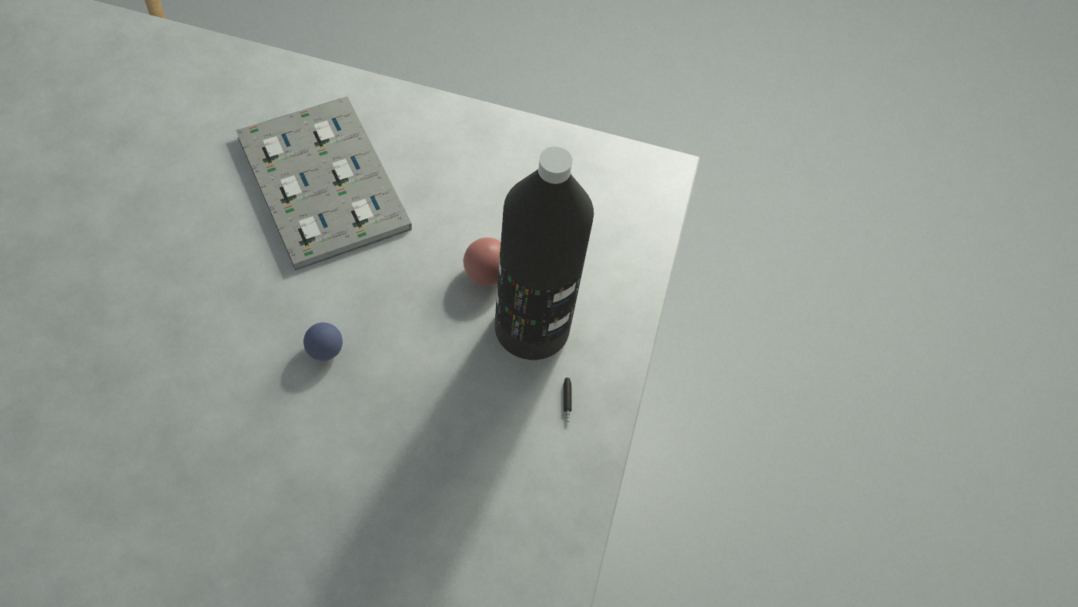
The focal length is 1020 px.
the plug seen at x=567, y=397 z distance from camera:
113.2 cm.
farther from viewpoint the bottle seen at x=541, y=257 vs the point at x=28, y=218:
The point at x=28, y=218.
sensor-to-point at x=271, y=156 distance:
126.1 cm.
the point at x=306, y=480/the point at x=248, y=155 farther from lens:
The point at x=248, y=155.
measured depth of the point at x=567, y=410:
112.7 cm.
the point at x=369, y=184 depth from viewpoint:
125.1 cm.
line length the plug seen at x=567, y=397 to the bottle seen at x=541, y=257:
21.7 cm.
